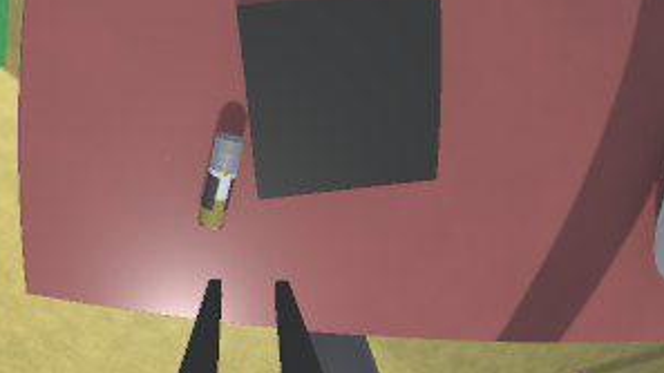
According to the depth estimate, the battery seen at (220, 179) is 0.228 meters from the camera.
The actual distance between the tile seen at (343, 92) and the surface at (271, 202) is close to 0.072 meters.
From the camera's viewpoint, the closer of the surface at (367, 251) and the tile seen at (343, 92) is the tile seen at (343, 92).
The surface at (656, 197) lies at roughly 0.324 meters from the camera.
